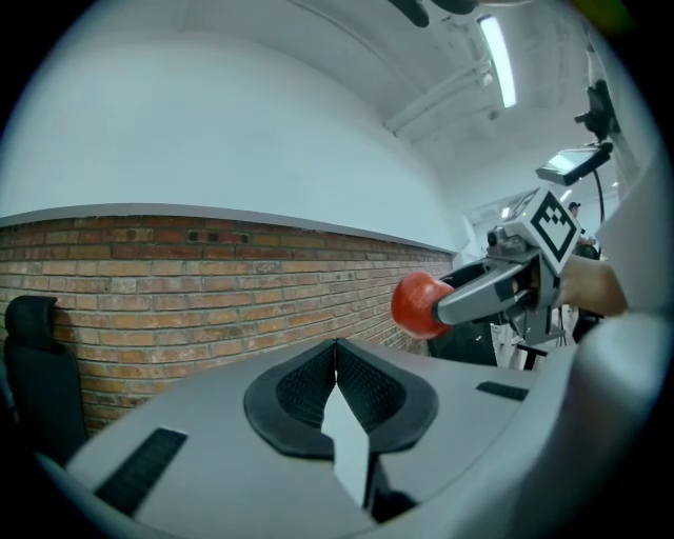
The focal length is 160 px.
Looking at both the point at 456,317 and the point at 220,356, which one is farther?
the point at 220,356

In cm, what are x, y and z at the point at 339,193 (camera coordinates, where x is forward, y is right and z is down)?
(73.3, 2.4, -35.8)

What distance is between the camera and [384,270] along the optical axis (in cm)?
108.4

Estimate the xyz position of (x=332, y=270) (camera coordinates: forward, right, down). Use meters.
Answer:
(0.805, -0.013, 0.017)

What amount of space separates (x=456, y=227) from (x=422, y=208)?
5.525ft

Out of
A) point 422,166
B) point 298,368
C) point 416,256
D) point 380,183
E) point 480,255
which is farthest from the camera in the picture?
point 480,255

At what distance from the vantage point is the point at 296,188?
0.584m

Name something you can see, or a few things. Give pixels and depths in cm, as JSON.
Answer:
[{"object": "apple", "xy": [420, 304], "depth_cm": 14.1}]

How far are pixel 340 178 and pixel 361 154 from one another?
0.390 meters

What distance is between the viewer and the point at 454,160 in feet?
7.844

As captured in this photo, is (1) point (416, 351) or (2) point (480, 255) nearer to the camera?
(1) point (416, 351)

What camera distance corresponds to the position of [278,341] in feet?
1.916

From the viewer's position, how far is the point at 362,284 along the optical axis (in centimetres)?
92.2

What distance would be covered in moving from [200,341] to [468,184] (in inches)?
161.14

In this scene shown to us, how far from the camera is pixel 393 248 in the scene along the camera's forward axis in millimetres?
1203

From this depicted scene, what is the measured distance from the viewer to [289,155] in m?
0.581

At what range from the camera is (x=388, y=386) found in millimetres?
65

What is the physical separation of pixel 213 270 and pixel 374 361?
1.997ft
